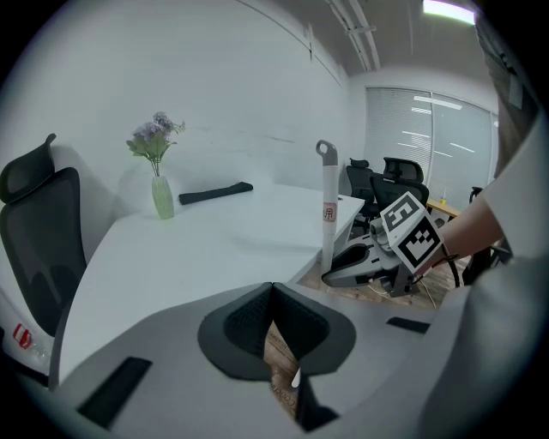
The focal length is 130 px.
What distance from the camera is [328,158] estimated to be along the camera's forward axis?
0.13m

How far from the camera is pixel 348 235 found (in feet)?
1.85

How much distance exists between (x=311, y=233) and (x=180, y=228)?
0.31 metres

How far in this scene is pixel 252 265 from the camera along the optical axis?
0.598ft

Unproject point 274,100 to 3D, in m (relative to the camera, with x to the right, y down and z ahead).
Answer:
(0.010, -0.786, 0.675)

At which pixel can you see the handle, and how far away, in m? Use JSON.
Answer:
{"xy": [326, 206], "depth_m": 0.154}

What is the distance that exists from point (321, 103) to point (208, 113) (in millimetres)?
1206

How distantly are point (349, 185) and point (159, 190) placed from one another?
8.427 ft

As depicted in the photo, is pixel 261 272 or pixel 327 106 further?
pixel 327 106

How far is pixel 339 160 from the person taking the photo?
1.69 metres

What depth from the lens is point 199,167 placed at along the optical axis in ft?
1.75

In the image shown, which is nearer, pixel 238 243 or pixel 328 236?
pixel 328 236

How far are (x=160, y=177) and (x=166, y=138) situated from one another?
0.408 feet

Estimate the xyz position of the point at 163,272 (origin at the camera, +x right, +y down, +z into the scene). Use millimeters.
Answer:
(-163, 79, 152)

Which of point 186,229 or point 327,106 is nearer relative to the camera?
point 186,229

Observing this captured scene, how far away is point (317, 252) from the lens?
8.22 inches

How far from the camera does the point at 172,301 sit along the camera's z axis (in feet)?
0.38

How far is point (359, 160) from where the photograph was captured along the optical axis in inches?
69.08
